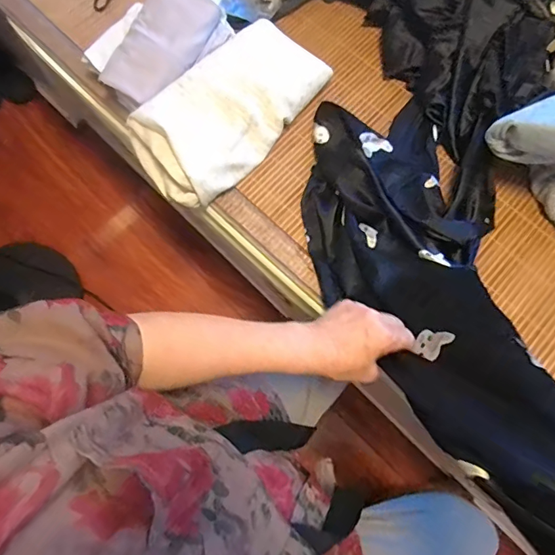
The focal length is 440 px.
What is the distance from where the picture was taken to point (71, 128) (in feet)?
4.483

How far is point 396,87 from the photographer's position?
2.622 ft

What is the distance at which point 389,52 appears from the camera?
0.798m

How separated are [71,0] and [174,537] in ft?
3.202

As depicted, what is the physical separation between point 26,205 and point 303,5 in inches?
43.94

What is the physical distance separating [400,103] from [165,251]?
0.802 meters

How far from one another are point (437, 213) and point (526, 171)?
8.14 inches

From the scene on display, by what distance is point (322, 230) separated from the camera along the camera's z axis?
0.709 meters

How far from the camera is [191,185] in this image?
2.249 feet

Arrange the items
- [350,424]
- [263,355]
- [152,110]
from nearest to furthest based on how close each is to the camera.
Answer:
[263,355] → [152,110] → [350,424]

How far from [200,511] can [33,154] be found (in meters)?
1.421

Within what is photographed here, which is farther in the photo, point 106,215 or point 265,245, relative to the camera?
point 106,215

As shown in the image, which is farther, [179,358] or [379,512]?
[379,512]

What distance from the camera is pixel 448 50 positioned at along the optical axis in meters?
0.723

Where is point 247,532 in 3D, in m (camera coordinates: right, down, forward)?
(-0.020, 0.162, 0.296)

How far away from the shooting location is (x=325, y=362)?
18.25 inches

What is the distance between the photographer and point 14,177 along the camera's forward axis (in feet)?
4.517

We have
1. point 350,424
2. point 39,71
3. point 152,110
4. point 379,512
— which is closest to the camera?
point 379,512

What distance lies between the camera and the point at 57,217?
1500 mm

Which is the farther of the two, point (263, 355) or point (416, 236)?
point (416, 236)

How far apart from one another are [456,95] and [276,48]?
0.309 m

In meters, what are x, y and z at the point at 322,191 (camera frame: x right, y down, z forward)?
(0.072, -0.143, 0.725)

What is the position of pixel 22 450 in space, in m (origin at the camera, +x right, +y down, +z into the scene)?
(-0.118, 0.079, 0.204)
